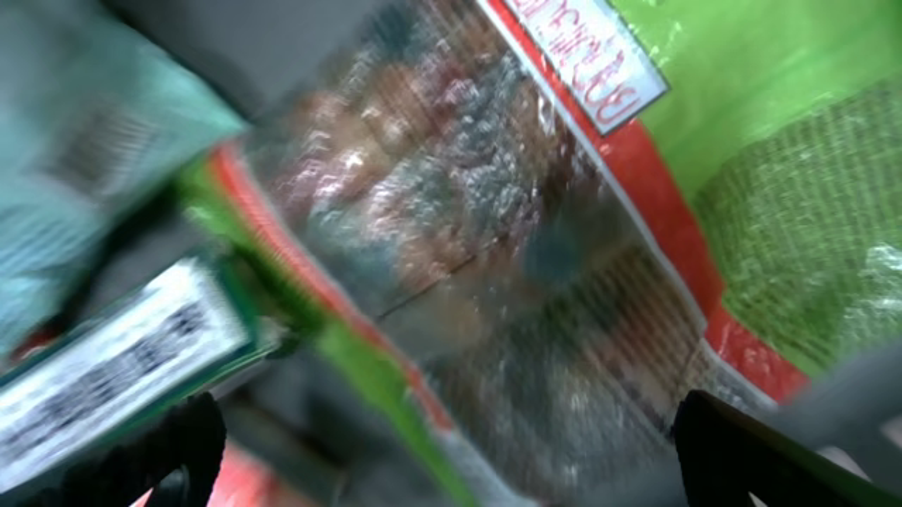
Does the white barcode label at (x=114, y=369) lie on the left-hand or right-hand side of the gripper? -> left
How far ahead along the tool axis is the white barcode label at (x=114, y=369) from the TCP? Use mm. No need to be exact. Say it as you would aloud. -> twenty-five millimetres
